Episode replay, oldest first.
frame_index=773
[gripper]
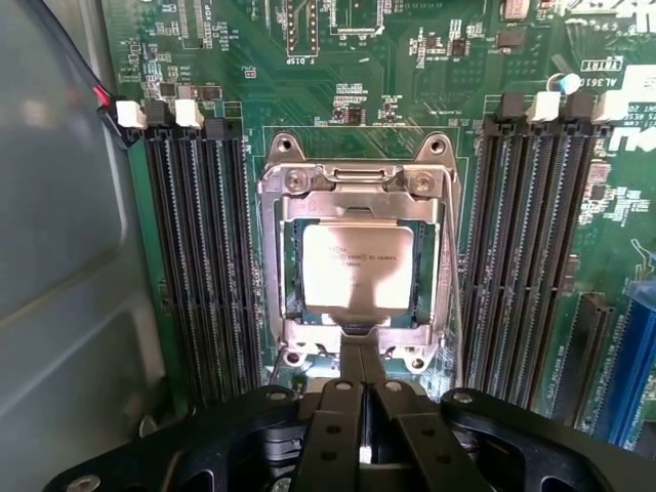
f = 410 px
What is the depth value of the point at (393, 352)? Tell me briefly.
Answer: The camera depth at the point at (393, 352) is 17.4 cm.
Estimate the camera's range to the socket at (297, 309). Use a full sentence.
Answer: The distance between the lens and the socket at (297, 309) is 17.1 cm.
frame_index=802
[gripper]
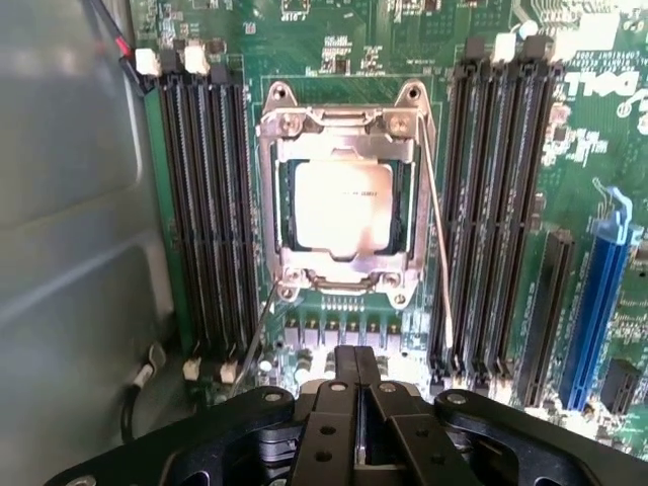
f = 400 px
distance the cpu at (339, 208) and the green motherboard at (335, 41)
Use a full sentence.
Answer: distance from the cpu at (339, 208) to the green motherboard at (335, 41) is roughly 6.8 cm
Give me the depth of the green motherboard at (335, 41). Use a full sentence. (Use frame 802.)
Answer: From where the picture was taken, the green motherboard at (335, 41) is about 16.1 cm away.
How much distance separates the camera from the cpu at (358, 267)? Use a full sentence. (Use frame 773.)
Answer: The estimated depth of the cpu at (358, 267) from the camera is 15.8 cm.
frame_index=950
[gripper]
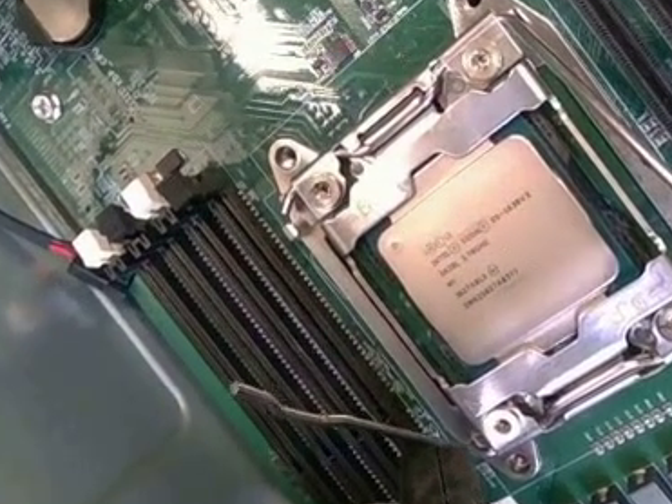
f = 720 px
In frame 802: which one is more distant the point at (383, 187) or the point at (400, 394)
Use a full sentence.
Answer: Checking the point at (383, 187) against the point at (400, 394), the farther from the camera turns out to be the point at (383, 187).
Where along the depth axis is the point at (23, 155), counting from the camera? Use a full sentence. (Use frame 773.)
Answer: The point at (23, 155) has a depth from the camera of 11.2 cm.
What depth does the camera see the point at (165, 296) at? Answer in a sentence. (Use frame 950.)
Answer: The distance between the camera and the point at (165, 296) comes out to 19.3 cm.
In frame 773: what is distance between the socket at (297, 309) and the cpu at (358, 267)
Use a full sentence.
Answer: The segment joining the socket at (297, 309) and the cpu at (358, 267) has a length of 3.3 cm.
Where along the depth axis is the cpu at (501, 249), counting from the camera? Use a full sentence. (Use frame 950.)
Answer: Measured from the camera, the cpu at (501, 249) is 15.5 cm away.
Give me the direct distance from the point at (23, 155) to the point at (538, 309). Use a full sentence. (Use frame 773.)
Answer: The Euclidean distance from the point at (23, 155) to the point at (538, 309) measures 18.6 cm.
